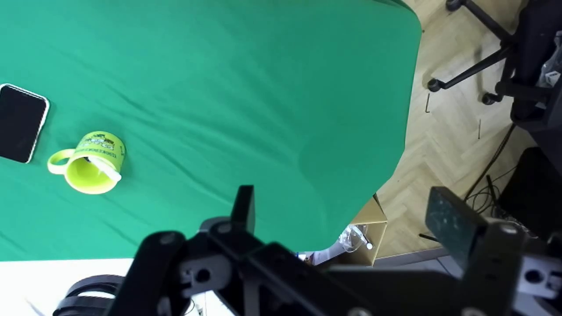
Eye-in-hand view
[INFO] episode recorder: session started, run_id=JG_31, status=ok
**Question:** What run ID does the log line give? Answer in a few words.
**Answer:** JG_31

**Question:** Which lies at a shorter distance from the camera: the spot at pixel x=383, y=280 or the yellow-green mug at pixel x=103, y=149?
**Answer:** The nearer one is the spot at pixel x=383, y=280.

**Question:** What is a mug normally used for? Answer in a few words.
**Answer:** Drinking hot drinks

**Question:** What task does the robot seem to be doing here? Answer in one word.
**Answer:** Manipulation

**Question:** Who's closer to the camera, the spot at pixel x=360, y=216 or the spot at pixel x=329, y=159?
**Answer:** Looks like the spot at pixel x=329, y=159.

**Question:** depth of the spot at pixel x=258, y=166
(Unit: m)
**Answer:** Close to 0.777m.

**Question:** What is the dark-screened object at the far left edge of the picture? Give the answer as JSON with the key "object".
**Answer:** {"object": "smartphone"}

